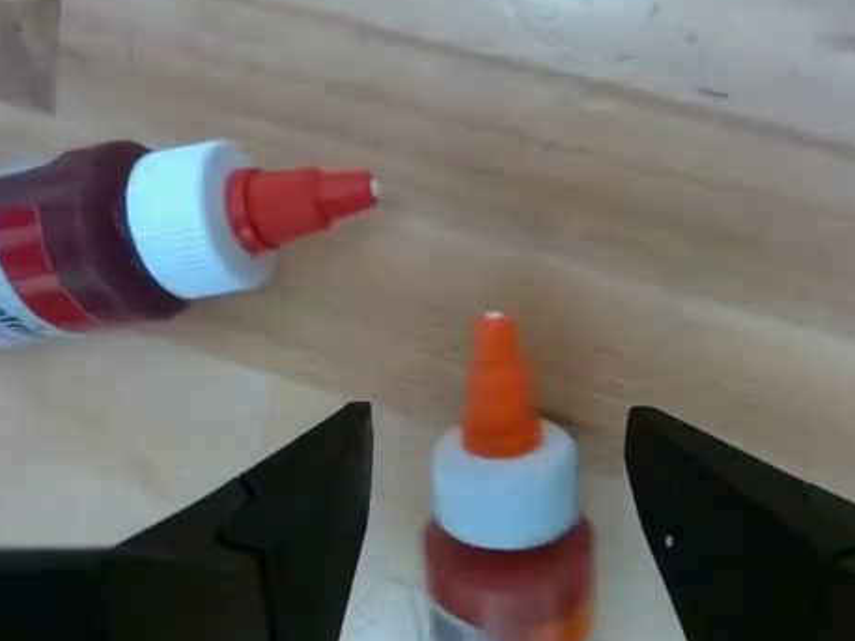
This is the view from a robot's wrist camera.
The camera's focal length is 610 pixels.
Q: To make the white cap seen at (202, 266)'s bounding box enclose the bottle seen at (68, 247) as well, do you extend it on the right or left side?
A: Left
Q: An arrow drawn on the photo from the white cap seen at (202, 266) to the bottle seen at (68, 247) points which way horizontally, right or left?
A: Left
